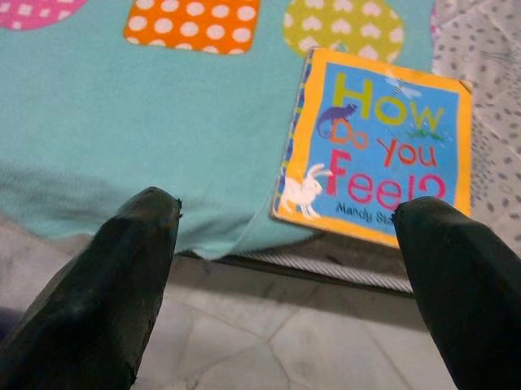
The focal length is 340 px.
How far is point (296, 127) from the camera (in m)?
0.265
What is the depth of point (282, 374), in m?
0.636
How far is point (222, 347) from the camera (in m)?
0.655
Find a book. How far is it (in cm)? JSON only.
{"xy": [379, 145], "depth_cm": 26.4}
